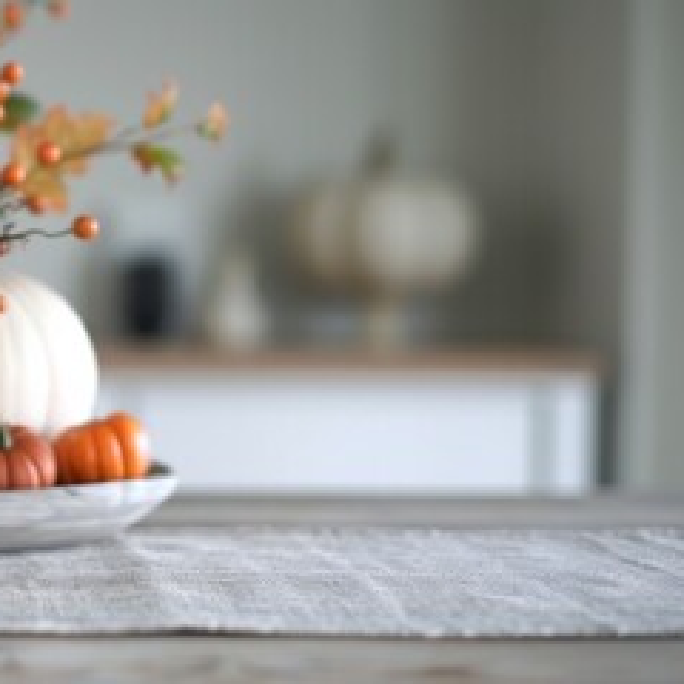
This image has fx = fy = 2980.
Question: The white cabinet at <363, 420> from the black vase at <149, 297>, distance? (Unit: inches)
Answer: roughly 15.7 inches

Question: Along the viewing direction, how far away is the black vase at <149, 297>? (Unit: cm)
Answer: roughly 368.1 centimeters

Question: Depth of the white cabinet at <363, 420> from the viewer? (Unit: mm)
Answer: roughly 3389 millimeters

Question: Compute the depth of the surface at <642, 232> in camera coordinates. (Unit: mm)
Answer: roughly 3388 millimeters

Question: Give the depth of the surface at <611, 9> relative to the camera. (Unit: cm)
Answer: roughly 349.9 centimeters

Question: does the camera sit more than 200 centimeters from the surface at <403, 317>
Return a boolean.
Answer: true

